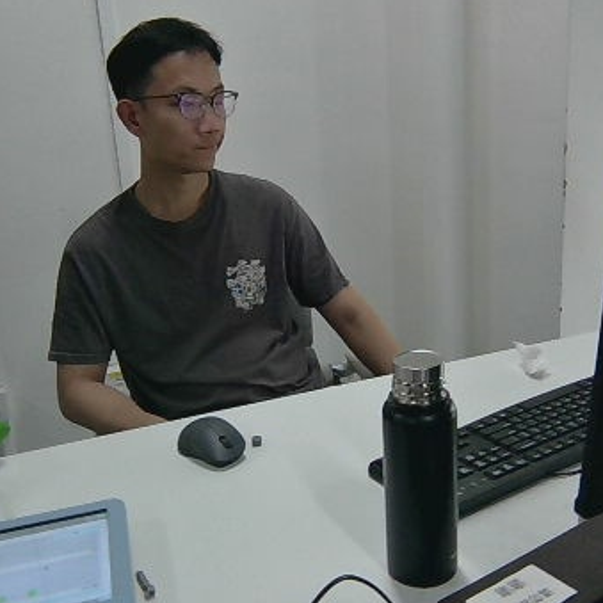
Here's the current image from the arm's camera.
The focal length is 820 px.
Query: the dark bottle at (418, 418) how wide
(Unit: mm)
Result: about 66 mm
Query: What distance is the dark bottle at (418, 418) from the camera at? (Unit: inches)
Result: about 29.4 in
